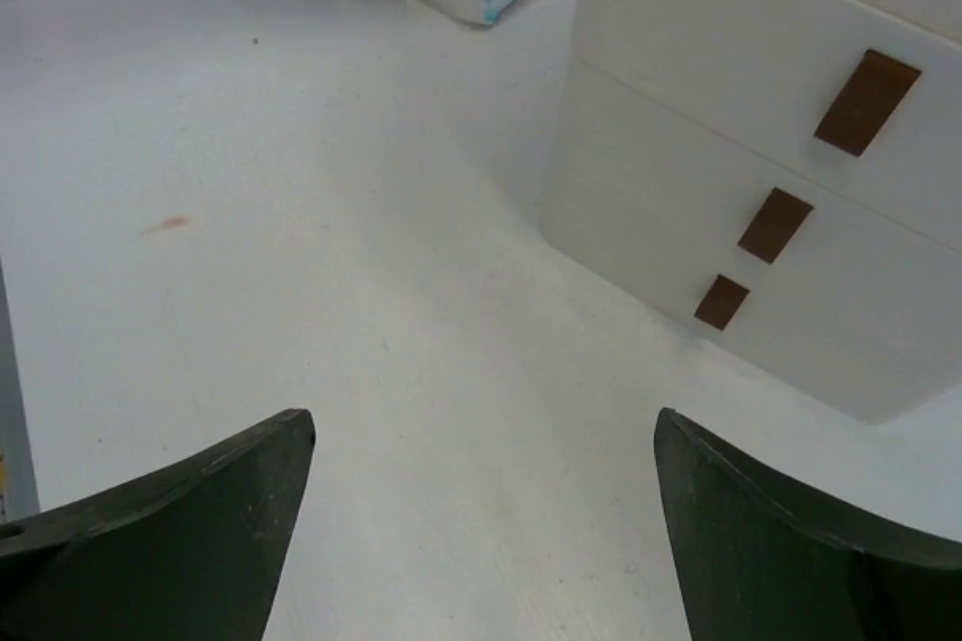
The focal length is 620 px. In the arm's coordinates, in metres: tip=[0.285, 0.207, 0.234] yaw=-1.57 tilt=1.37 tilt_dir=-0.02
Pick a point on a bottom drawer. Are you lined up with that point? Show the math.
Bottom drawer: pixel (799, 341)
Spot straight below the gripper: (463, 572)
Offset right in the image ≈ 0.190 m
Offset up in the image ≈ 0.123 m
Image right, in the arm's axes = (cos(yaw), sin(yaw)) = (cos(-1.57), sin(-1.57)) = (0.001, -1.000)
Image up, in the arm's axes = (-sin(yaw), cos(yaw)) = (1.000, 0.001)
Move = offset right × image right + offset up × image up = 0.190 × (0.001, -1.000) + 0.123 × (1.000, 0.001) = (0.123, -0.190) m
Goal = tip + move = (0.285, 0.207) + (0.123, -0.190) = (0.408, 0.017) m
Distance to move = √(0.123² + (-0.190)²) = 0.226 m
Lined up (within 0.02 m)? 0.226 ≥ 0.02, so no
